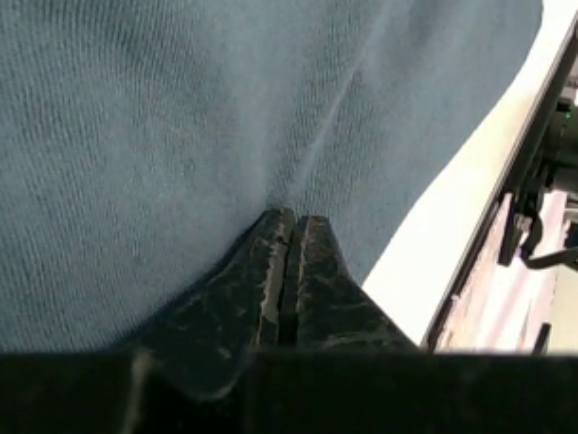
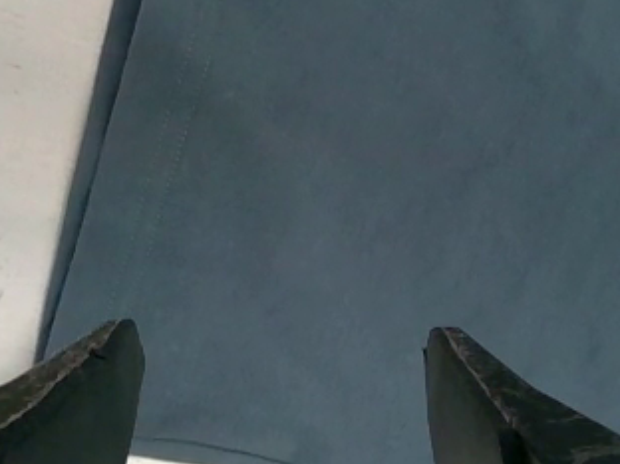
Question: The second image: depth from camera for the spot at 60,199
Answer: ~9.1 inches.

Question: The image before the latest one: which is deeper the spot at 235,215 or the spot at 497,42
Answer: The spot at 497,42.

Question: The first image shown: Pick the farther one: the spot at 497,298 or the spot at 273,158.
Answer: The spot at 497,298.

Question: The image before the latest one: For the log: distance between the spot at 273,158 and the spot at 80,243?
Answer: ~2.0 inches.

